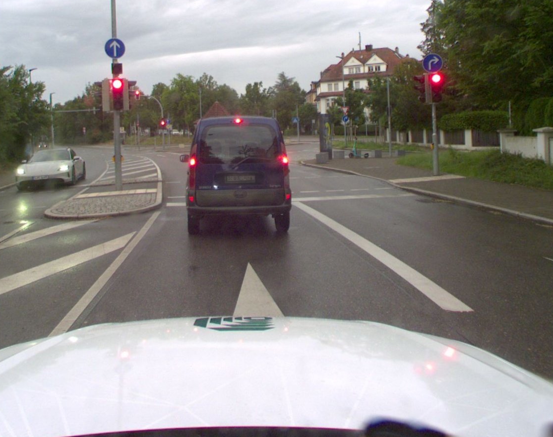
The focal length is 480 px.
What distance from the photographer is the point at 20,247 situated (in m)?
6.96

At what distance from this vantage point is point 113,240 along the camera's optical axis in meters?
7.10

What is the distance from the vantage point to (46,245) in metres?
6.97

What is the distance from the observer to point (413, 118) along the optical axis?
42.4 metres

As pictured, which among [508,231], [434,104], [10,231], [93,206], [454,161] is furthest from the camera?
[434,104]

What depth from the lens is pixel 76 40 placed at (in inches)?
487

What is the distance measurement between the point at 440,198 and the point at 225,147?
5.99m

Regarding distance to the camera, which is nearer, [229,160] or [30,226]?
[229,160]

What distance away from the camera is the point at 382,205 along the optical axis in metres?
10.2

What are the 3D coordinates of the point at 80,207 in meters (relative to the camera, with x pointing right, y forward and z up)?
(-4.20, 9.93, 0.22)

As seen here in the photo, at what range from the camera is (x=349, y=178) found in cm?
1615

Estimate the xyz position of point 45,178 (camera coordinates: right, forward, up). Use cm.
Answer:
(-793, 1573, 133)

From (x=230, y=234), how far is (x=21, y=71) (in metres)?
36.4

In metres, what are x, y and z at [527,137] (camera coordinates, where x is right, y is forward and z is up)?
(7.02, 14.27, 2.35)

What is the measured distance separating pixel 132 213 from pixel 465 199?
681cm

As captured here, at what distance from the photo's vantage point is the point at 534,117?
14.4 meters

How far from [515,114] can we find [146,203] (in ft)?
39.8

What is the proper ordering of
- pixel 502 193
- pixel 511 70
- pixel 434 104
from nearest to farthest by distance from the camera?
1. pixel 502 193
2. pixel 511 70
3. pixel 434 104

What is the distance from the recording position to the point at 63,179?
16.1 meters

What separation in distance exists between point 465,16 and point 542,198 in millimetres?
8183

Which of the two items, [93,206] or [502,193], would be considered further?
[502,193]

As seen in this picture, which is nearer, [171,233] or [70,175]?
[171,233]

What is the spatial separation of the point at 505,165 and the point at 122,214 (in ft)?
34.2
